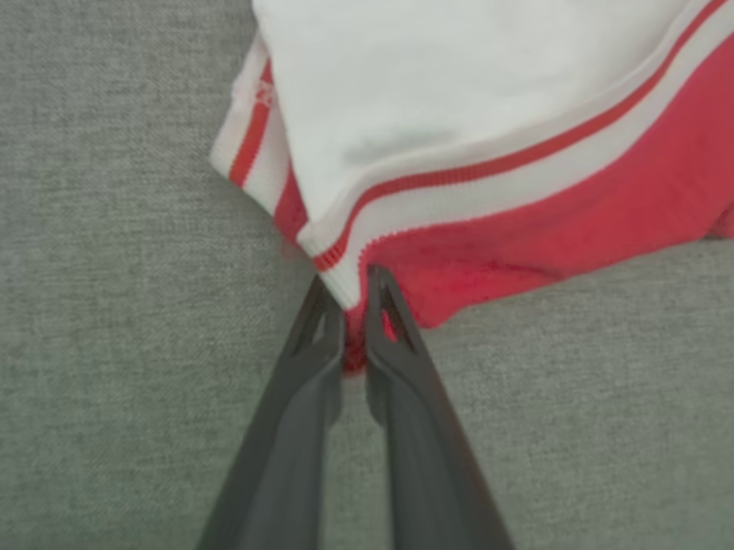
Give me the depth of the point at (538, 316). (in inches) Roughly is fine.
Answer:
roughly 5 inches
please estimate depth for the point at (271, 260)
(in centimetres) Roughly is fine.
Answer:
roughly 10 centimetres
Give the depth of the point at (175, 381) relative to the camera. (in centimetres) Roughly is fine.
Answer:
roughly 10 centimetres
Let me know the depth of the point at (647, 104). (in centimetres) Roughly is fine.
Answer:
roughly 12 centimetres
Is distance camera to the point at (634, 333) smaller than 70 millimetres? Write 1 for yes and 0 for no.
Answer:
0
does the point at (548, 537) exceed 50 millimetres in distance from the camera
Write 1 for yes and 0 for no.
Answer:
1
